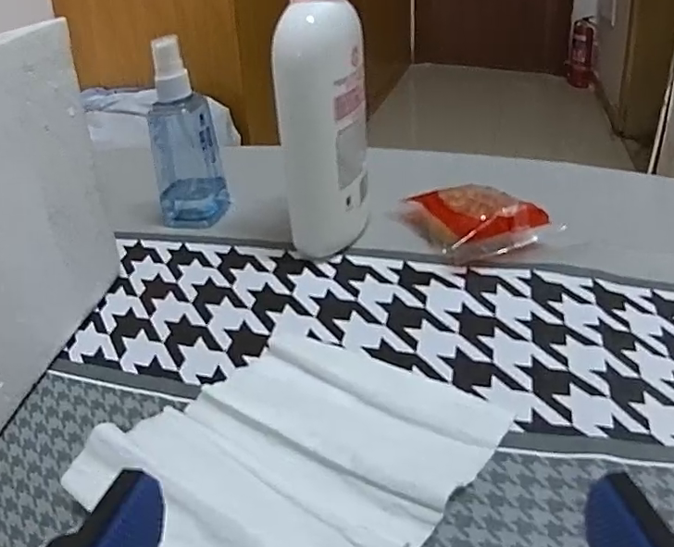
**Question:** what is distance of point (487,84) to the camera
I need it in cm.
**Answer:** 305.5

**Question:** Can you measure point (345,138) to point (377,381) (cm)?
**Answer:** 12.9

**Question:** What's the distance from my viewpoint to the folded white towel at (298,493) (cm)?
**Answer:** 18.5

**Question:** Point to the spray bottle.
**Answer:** (189,154)

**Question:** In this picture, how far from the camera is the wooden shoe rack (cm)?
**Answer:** no wooden shoe rack visible

